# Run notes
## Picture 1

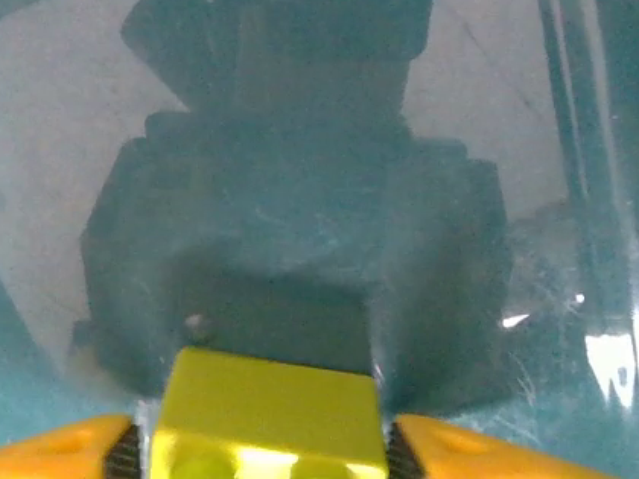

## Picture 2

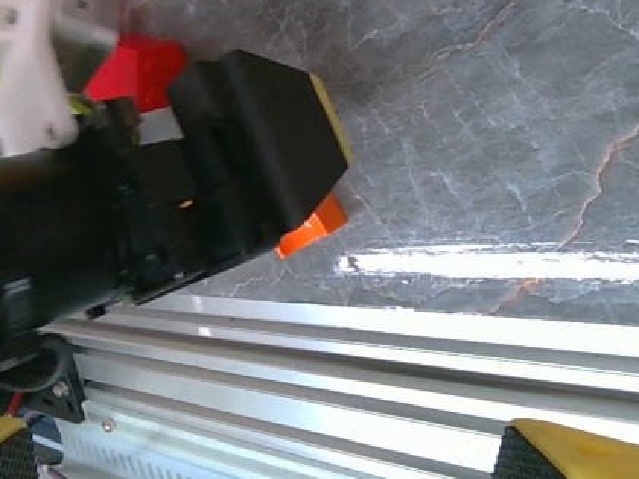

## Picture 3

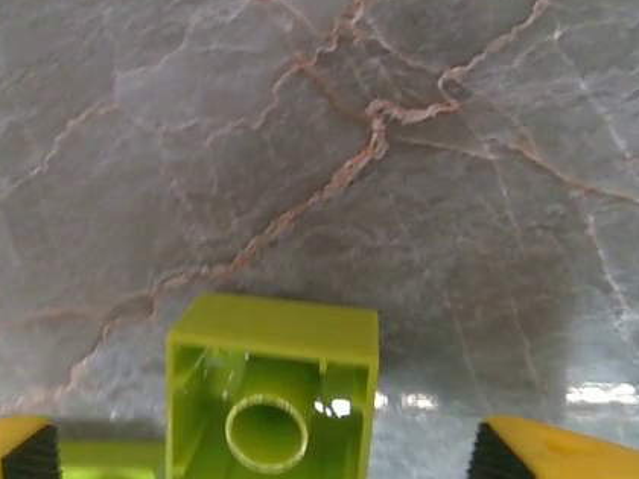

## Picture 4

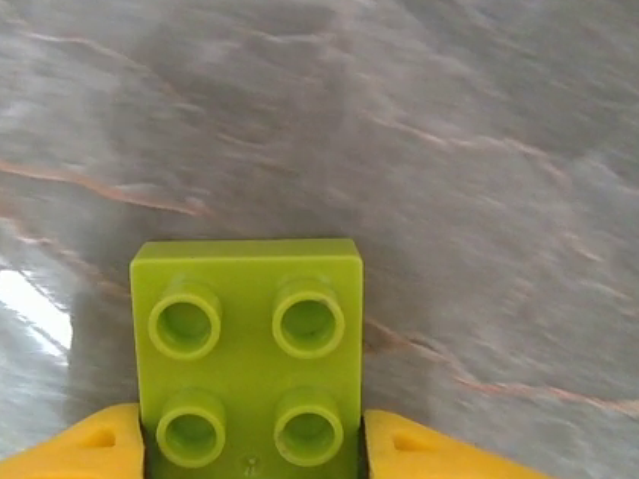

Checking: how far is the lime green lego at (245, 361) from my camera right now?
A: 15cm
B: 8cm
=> B
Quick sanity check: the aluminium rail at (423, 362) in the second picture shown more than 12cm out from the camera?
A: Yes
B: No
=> A
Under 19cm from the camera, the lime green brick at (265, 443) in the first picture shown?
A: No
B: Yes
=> B
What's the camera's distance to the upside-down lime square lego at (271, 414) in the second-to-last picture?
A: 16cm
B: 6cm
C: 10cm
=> C
